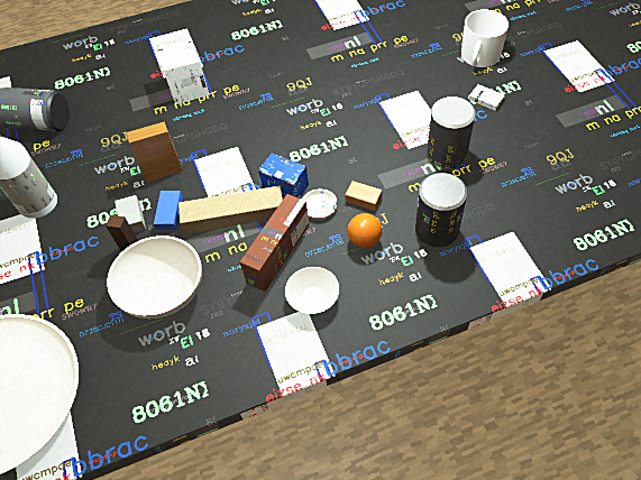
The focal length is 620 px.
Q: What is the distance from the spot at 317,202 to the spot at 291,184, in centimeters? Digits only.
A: 6.1
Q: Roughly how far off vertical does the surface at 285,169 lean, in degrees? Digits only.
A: 90
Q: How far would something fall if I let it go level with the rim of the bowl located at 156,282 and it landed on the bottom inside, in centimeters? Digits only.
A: 4.5
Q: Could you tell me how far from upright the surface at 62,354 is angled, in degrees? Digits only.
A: 69
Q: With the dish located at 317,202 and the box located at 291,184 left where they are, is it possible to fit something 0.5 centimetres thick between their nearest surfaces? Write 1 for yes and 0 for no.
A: 1
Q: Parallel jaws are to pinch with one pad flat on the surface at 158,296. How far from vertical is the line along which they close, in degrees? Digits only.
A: 0
